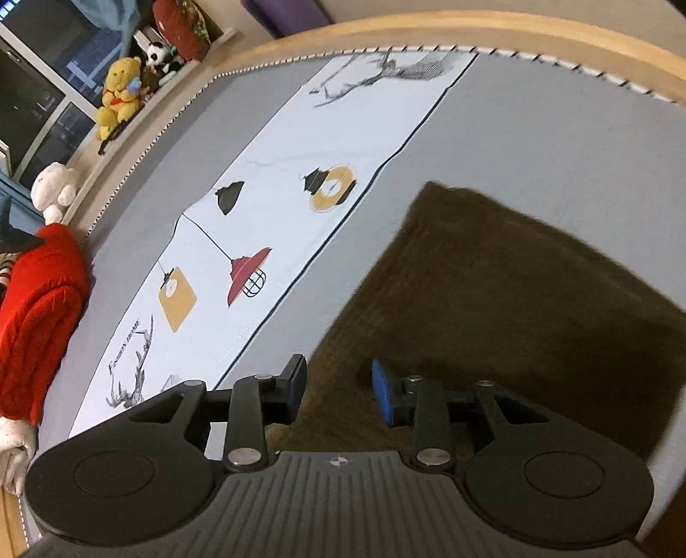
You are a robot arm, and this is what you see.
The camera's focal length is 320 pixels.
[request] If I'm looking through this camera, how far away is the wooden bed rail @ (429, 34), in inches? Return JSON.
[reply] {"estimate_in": 14.2}
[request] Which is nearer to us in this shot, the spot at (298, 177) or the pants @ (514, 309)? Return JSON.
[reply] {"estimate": "pants @ (514, 309)"}
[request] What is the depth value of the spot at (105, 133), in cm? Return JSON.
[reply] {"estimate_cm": 104.0}
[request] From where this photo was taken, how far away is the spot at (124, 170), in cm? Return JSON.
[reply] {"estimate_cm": 98.8}
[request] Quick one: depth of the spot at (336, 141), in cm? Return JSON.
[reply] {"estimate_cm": 37.4}
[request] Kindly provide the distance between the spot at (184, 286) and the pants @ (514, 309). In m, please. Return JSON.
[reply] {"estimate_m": 0.396}
